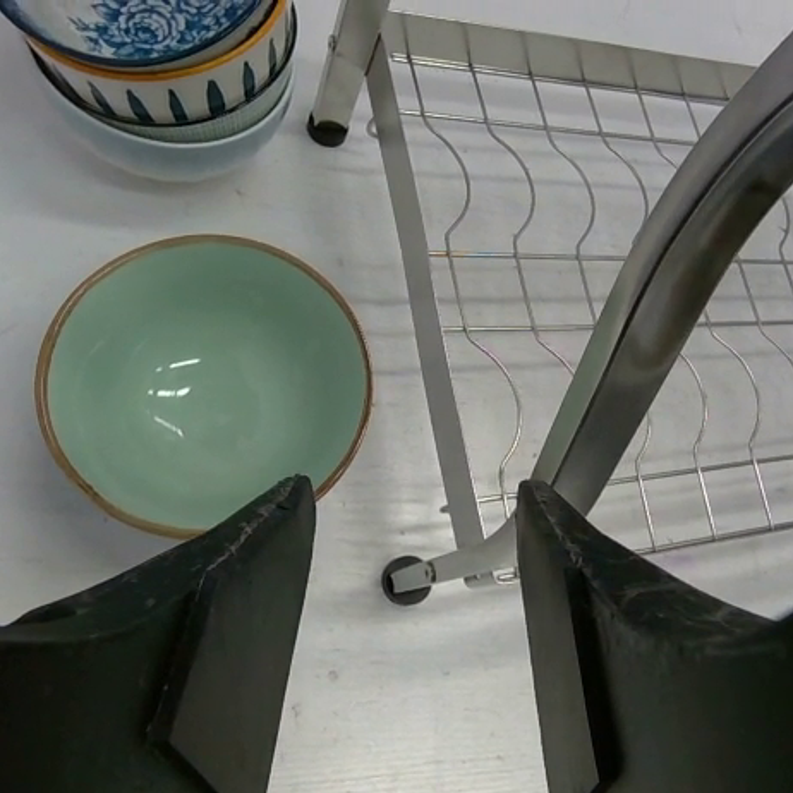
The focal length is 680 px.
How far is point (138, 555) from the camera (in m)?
0.292
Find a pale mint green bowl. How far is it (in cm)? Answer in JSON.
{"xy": [203, 364], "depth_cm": 29.5}
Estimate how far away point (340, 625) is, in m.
0.311
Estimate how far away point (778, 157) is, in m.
0.109
